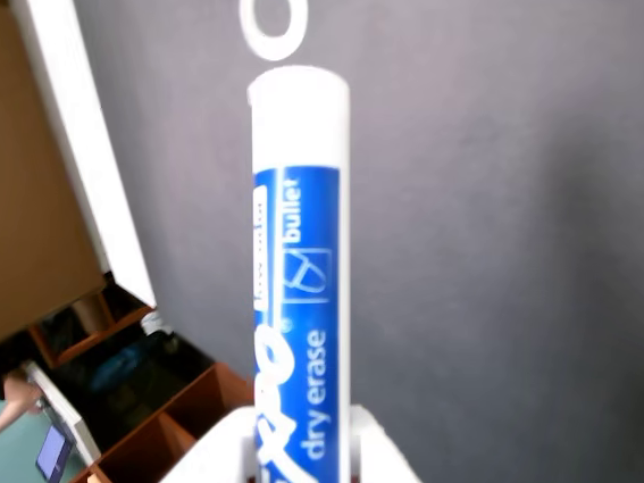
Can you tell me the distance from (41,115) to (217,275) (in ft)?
1.03

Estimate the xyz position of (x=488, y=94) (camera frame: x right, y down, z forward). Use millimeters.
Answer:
(57, -50, 136)

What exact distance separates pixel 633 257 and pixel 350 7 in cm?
13.3

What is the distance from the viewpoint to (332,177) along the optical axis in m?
0.08

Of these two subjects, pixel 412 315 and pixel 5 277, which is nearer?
pixel 412 315

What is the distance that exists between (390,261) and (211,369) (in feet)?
6.03

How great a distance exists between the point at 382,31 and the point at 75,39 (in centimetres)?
25.5

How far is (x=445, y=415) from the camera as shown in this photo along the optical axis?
8.25 inches

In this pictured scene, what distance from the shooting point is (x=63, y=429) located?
157.4 cm

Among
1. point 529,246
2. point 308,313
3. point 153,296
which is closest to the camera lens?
point 308,313

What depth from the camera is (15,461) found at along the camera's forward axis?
181.3 centimetres

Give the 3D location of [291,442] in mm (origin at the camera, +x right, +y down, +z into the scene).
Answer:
(-6, 40, 80)

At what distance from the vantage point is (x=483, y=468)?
20.9cm

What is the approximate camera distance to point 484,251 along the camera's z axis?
0.524ft

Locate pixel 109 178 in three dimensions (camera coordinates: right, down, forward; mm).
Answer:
(-187, -55, 346)

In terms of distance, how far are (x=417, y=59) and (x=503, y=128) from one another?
0.04 meters

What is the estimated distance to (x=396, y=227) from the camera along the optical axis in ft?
0.59

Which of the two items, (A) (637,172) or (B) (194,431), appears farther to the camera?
(B) (194,431)

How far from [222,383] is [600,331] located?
1.95 m

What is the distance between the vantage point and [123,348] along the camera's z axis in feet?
5.67

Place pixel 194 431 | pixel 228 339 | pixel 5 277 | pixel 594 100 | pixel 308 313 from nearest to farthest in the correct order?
pixel 308 313 < pixel 594 100 < pixel 228 339 < pixel 5 277 < pixel 194 431

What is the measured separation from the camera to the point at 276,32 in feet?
0.58

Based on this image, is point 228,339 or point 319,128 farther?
point 228,339
